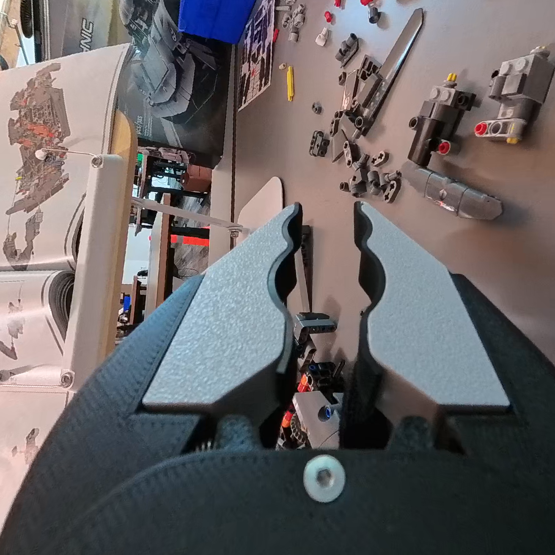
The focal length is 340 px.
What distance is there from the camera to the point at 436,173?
0.532 feet

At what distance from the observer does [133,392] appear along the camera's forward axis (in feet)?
0.237

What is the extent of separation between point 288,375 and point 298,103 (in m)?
0.350

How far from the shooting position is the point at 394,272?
0.299ft

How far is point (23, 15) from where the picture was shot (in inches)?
84.74

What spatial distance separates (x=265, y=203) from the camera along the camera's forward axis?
1.389 ft

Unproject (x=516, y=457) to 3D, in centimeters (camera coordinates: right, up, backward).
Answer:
(3.9, -2.9, -5.3)

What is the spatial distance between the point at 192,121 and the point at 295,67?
1.074 feet

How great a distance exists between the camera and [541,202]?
12.5 centimetres

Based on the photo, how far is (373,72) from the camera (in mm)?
226

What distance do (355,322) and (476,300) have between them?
167mm

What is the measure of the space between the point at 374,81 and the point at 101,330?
0.993 ft

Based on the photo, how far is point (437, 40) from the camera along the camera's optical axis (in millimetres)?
176

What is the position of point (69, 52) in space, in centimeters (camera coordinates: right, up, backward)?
(-32.3, 36.1, -56.3)

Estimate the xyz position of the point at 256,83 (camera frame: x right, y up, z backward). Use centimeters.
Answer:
(-2.7, 28.9, -48.9)

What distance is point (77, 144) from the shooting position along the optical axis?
1.202 ft

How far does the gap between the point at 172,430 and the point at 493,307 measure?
73mm
